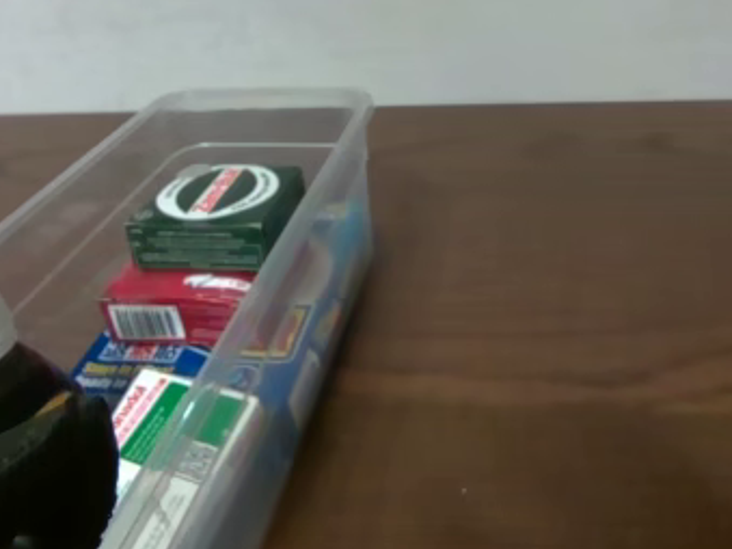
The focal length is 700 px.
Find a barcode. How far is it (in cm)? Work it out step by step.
Location: (143, 323)
Endpoints: (113, 323), (180, 323)
Size in pixels = 180 − 113 = 67 px
Actual size ≈ 3.1 cm
Distance from the camera = focal length × actual size / size in pixels = 700 × 3.1 / 67 = 32.4 cm
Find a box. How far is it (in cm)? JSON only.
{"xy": [210, 225], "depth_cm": 29.5}
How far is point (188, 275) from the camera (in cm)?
30.3
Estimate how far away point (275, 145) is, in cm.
40.5
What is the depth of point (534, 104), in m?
0.607
